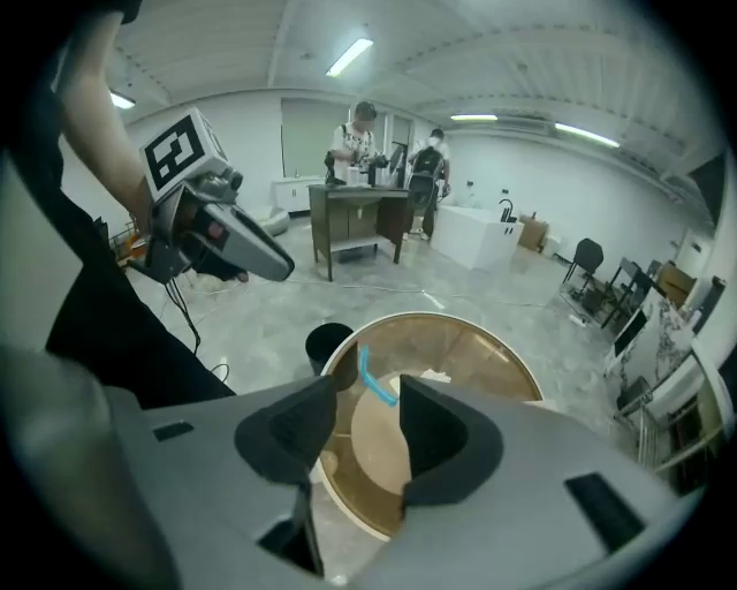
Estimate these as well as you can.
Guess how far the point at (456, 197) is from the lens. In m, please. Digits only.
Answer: 4.43
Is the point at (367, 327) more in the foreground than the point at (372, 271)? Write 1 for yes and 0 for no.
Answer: 1
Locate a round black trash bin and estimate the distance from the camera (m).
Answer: (326, 343), 0.82 m
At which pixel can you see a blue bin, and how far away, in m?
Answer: No blue bin in view.
